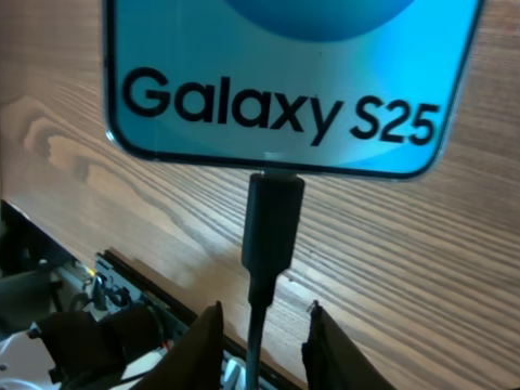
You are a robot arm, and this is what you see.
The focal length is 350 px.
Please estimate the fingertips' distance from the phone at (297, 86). Roughly 62 mm.
